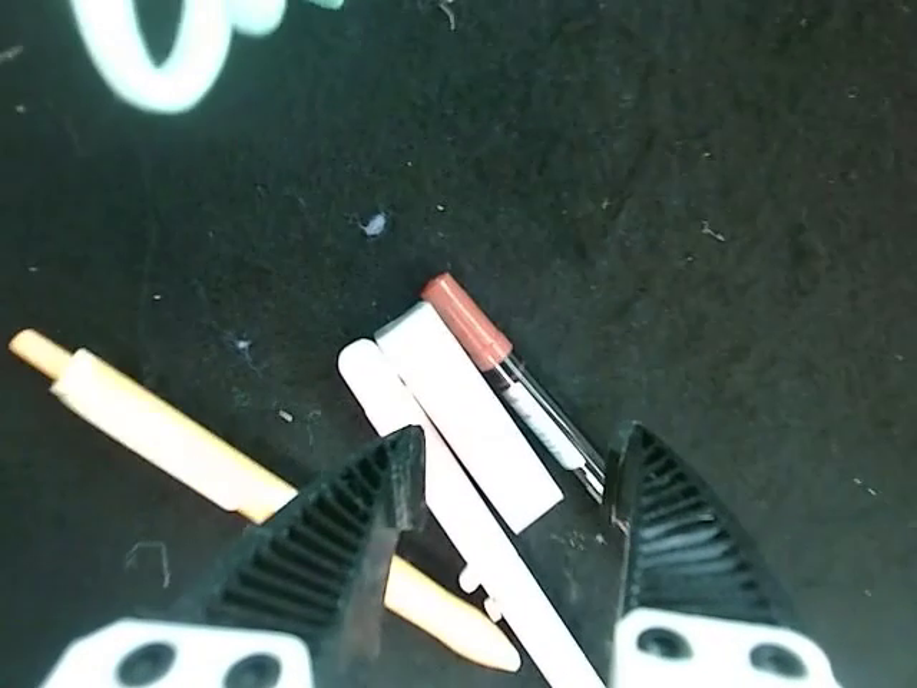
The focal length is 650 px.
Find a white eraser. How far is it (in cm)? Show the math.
Location: (466, 422)
Edge pixels: (401, 319), (541, 517)
Size in pixels = sqrt((541 - 401)**2 + (517 - 319)**2) = 242 px
True size ~ 6.6 cm
Distance = focal length * true size / size in pixels = 650 * 6.6 / 242 = 17.7 cm
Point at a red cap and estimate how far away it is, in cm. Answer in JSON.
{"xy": [470, 316], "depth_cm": 17.2}
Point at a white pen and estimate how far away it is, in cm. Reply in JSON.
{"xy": [459, 508], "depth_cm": 17.2}
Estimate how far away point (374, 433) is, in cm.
17.8
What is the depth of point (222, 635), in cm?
7.6
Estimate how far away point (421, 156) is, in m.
0.175
